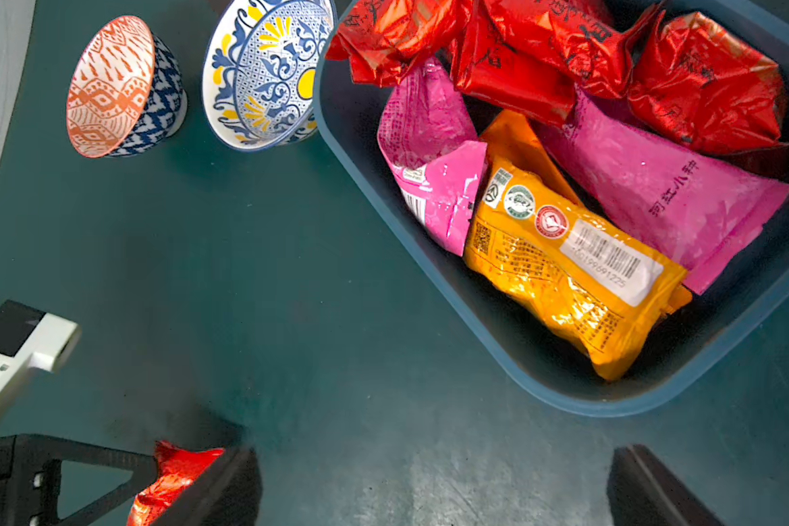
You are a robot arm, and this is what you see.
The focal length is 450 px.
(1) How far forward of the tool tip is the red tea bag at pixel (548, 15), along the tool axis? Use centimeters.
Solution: About 17 centimeters, forward only.
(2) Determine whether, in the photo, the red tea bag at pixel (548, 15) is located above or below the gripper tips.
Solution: In the photo, the red tea bag at pixel (548, 15) is above the gripper tips.
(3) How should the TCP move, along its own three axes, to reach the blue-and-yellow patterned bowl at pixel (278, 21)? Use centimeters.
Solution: Shift 10 centimeters left, 6 centimeters up and 31 centimeters forward.
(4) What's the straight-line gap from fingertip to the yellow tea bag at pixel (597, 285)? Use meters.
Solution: 0.13 meters from the fingertips.
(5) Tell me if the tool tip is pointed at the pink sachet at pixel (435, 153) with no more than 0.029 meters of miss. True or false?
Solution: True
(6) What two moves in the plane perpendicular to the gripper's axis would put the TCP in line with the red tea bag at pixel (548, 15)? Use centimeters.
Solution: To center the red tea bag at pixel (548, 15) on the tool axis, the gripper moves 6 centimeters right and 7 centimeters up.
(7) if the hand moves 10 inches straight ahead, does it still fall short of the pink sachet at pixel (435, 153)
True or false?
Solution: False
